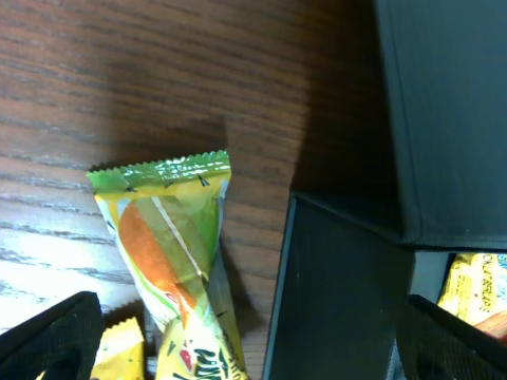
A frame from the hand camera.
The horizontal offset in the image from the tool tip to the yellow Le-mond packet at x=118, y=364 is 5.4 centimetres to the left.
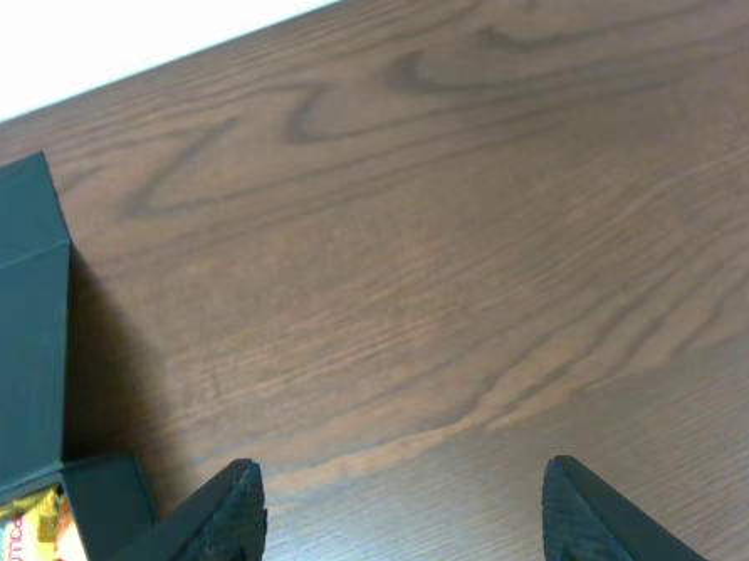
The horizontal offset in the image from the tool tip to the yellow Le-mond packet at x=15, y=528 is 24.6 centimetres to the left.
